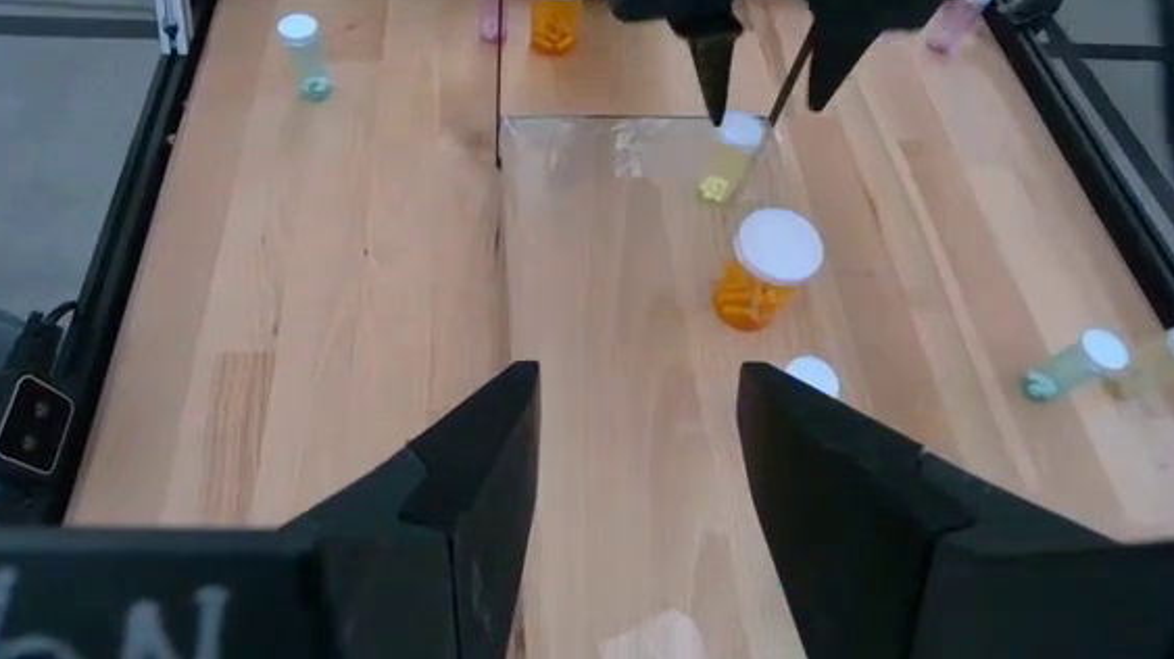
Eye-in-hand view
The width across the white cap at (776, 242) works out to 0.043 m.
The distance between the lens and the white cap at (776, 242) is 0.357 m.
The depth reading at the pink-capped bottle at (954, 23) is 0.606 m.
